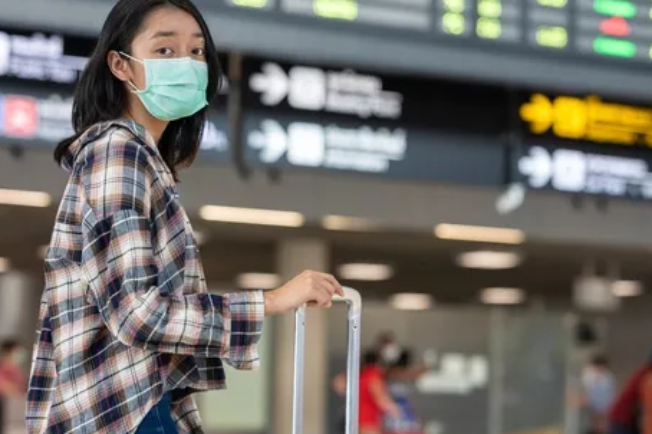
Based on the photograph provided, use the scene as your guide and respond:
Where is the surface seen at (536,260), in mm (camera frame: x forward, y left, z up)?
(19269, -2654, -553)

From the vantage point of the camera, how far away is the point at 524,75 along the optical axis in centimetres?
926

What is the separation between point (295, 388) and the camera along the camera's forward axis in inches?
100

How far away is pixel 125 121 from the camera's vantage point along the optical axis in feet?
7.75

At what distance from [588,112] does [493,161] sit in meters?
0.79

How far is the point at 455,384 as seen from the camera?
20.0m

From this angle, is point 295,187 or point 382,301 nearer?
point 295,187

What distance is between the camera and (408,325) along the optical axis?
20163 mm

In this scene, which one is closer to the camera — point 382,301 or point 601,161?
point 601,161

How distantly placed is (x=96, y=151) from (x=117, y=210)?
119 mm

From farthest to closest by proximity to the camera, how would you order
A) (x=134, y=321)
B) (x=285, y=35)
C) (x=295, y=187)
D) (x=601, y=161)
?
(x=295, y=187) → (x=601, y=161) → (x=285, y=35) → (x=134, y=321)

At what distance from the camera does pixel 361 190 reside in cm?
1364

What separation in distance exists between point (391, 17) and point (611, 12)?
1563mm

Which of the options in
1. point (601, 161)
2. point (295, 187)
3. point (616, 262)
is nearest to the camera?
point (601, 161)

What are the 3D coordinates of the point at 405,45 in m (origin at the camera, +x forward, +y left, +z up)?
(9.07, -0.47, 1.02)

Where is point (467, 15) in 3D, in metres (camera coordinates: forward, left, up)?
(9.24, -0.85, 1.22)

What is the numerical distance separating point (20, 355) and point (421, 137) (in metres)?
9.80

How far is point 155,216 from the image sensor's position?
7.48 feet

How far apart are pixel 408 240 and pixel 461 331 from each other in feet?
15.0

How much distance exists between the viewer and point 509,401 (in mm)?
19207

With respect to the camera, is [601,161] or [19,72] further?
[601,161]

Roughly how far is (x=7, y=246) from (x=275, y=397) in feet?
13.7

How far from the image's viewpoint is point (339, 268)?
2078cm
